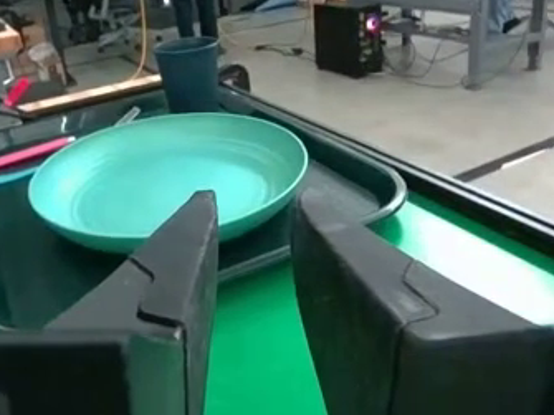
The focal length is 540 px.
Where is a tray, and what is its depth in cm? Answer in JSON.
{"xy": [35, 271], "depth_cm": 41.6}
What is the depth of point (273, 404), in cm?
28.0
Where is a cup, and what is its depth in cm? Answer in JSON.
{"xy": [186, 55], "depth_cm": 63.5}
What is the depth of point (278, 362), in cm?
30.6
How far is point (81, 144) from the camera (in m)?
0.56
